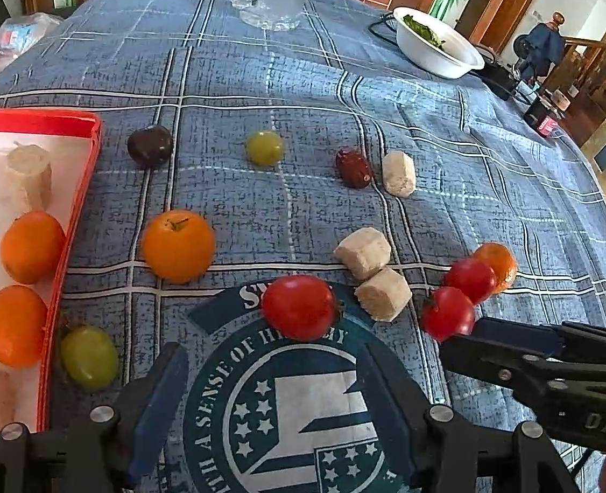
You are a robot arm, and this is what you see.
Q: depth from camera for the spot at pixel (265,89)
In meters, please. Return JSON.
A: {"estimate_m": 0.266}
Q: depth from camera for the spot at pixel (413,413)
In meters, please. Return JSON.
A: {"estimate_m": 0.077}
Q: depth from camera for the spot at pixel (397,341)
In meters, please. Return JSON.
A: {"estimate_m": 0.175}
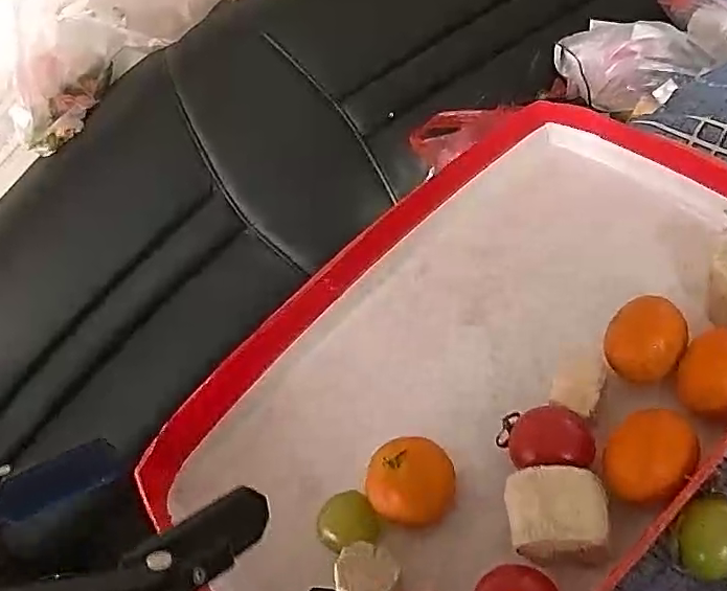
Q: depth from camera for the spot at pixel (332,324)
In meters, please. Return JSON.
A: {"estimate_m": 0.337}
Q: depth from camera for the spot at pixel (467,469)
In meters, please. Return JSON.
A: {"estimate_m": 0.252}
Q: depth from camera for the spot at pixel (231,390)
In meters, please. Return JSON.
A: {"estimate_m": 0.323}
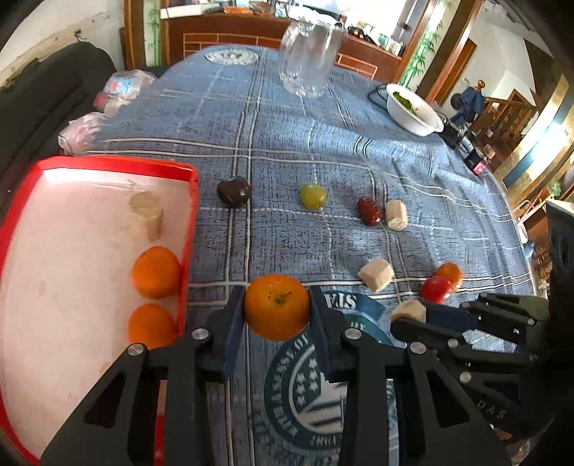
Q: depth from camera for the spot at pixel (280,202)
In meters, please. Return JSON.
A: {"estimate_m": 0.207}
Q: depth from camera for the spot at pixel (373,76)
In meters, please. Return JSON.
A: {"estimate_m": 0.828}
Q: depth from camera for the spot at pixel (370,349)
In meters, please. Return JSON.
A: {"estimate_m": 0.068}
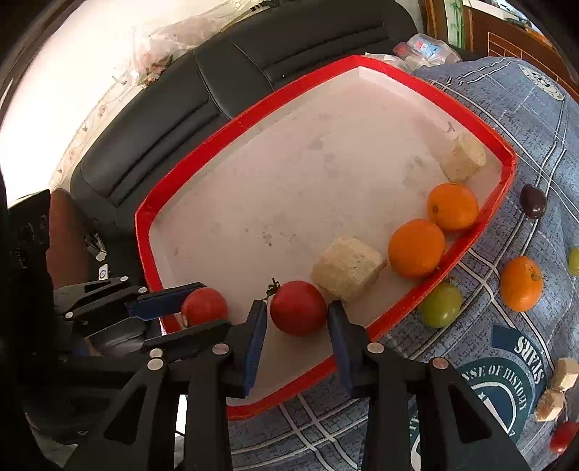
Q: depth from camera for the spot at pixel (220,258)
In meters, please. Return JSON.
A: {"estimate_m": 0.167}
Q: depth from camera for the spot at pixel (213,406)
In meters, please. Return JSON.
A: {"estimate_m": 0.050}
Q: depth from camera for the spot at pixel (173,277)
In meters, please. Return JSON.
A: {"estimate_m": 0.174}
